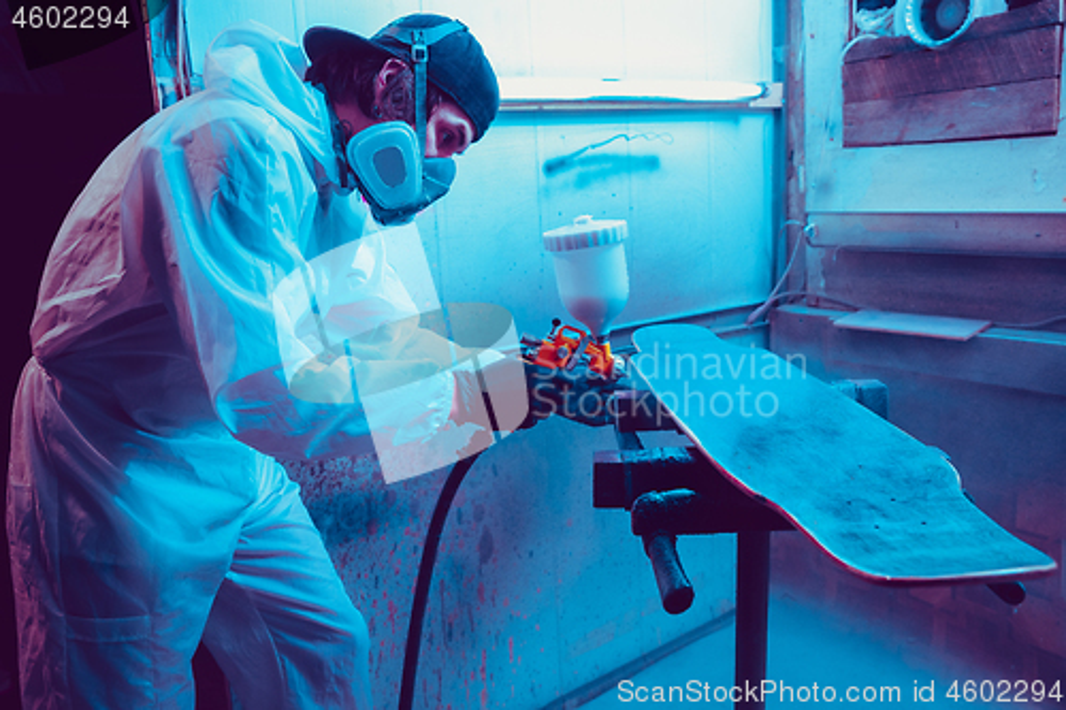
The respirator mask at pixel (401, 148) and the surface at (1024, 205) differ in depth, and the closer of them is the respirator mask at pixel (401, 148).
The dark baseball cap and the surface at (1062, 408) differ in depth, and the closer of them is the dark baseball cap.
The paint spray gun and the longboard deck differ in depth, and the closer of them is the longboard deck.
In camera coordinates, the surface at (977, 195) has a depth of 146 cm.
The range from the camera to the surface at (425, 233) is 131 cm.
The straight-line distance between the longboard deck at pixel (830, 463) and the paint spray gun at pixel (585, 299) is 44 cm.
